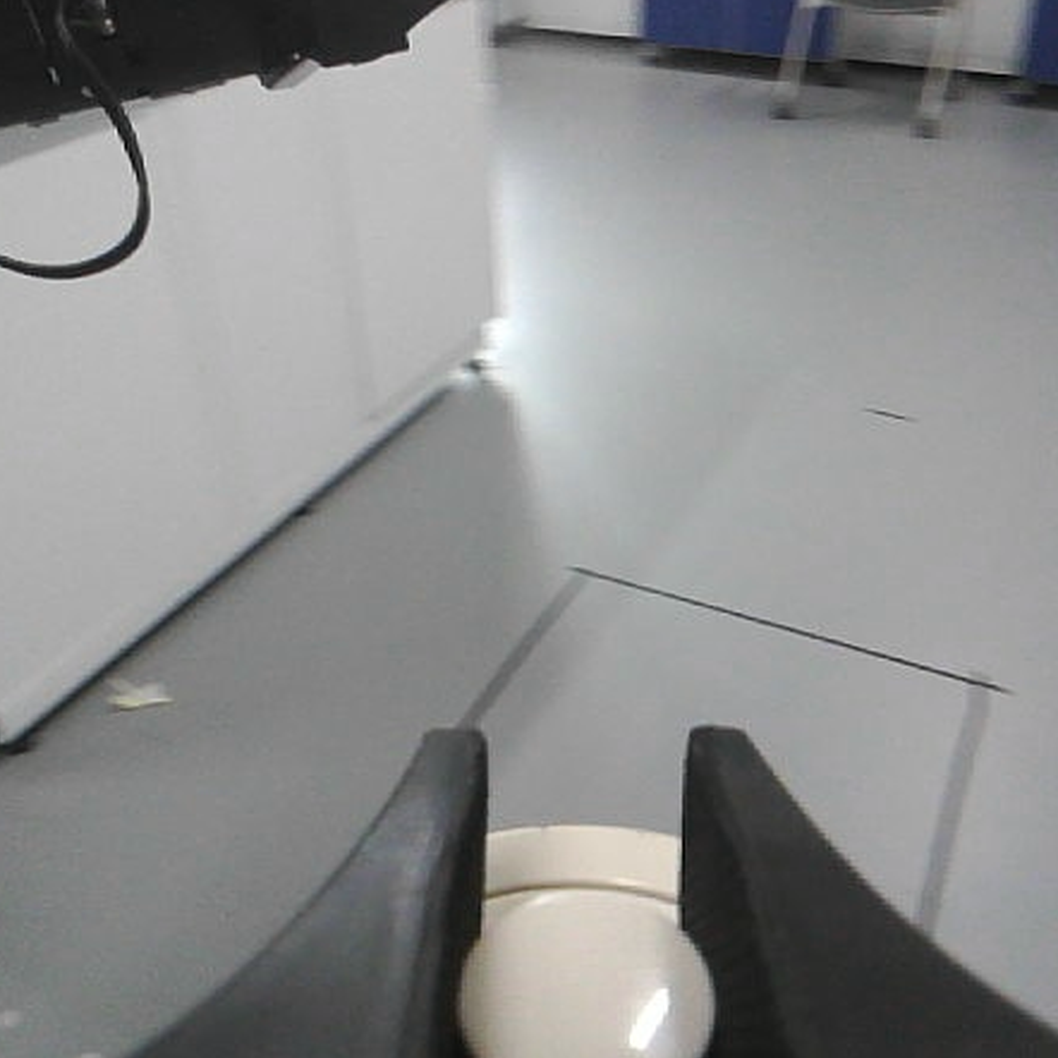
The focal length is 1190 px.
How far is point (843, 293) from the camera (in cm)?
272.1
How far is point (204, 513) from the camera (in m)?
1.646
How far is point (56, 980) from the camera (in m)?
1.229
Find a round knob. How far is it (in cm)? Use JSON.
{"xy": [585, 1008], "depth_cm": 7.5}
